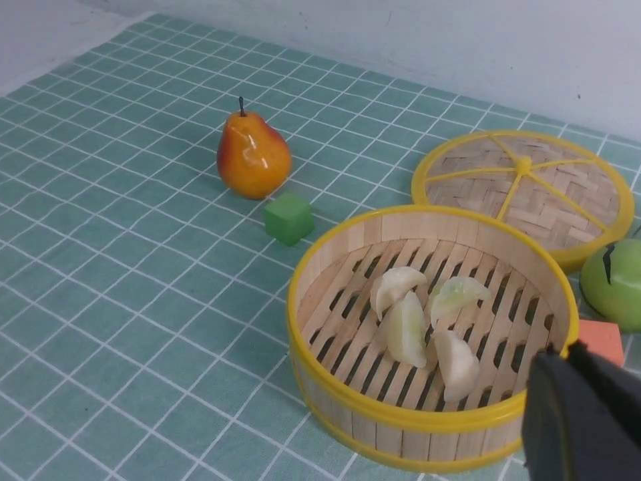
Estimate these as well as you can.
Distance from point (x=279, y=415) to point (x=474, y=114)? Report lengths in cm.

Estimated: 48.3 cm.

depth from camera for point (x=187, y=110)
Report lengths in cm.

Estimated at 82.1 cm.

How far off is point (x=474, y=114) from whoever took this picture? Report lengths in cm.

Depth: 77.2 cm.

How much distance separates the camera from point (x=85, y=92)? Report lengths in cm.

The depth is 87.6 cm.

Say how far point (x=85, y=92) is from point (x=143, y=442). Report lengths in cm.

About 59.2 cm, straight-line.

